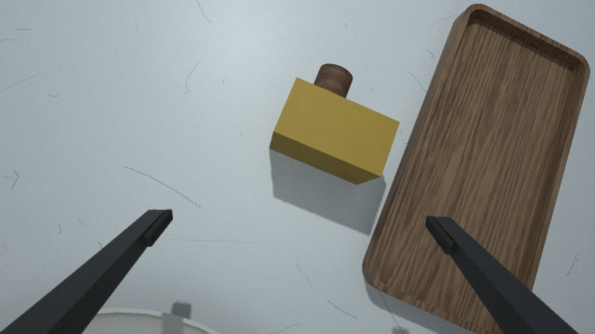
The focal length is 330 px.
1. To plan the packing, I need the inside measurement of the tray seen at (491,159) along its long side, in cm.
20.1
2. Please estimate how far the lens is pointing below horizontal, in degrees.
78
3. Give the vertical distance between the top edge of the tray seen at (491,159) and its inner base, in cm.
1.0
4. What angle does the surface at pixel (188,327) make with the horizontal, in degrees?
37
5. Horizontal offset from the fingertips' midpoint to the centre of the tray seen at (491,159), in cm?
13.9
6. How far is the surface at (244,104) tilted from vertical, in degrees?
90
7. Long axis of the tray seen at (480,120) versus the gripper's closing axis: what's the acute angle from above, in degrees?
68
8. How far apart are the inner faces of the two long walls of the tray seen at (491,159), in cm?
9.4
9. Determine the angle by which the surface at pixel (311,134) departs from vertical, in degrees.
90
